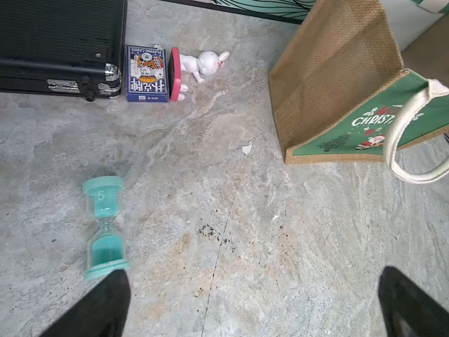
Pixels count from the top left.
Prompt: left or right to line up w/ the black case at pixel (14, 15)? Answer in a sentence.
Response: It's left for the black case.

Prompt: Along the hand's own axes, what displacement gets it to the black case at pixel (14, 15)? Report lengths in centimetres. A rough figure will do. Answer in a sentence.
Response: It's 30 cm left, 7 cm up and 28 cm forward.

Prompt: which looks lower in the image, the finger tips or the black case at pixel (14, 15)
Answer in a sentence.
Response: The finger tips are lower in the image.

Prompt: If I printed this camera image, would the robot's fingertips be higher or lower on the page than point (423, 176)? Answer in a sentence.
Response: The robot's fingertips are lower in the camera image.

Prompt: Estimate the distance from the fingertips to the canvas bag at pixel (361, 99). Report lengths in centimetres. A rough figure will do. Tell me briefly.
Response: 25 cm in a straight line.

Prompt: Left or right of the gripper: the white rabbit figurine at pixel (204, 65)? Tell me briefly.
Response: Hmm, left.

